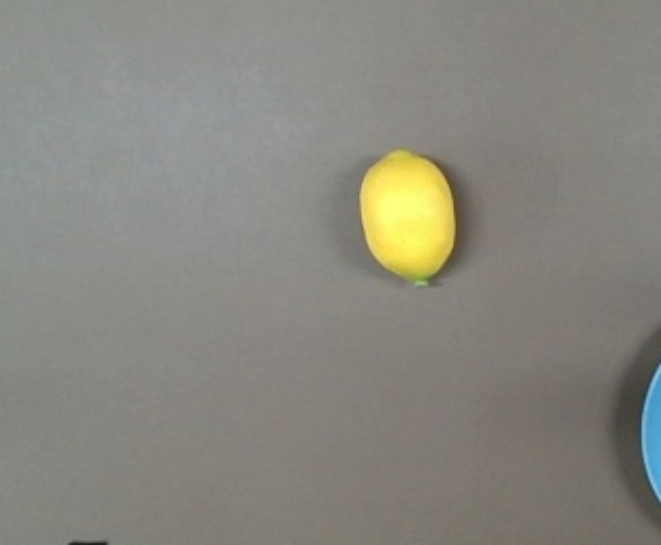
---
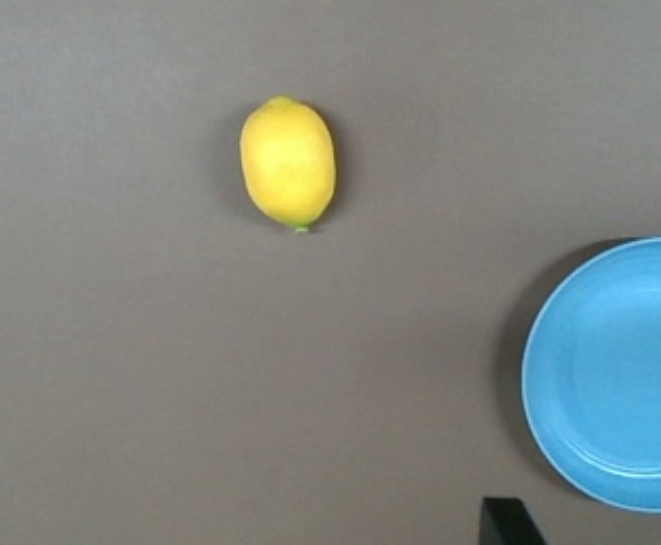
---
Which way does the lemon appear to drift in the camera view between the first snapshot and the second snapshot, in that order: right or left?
left
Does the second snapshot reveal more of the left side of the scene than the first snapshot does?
no
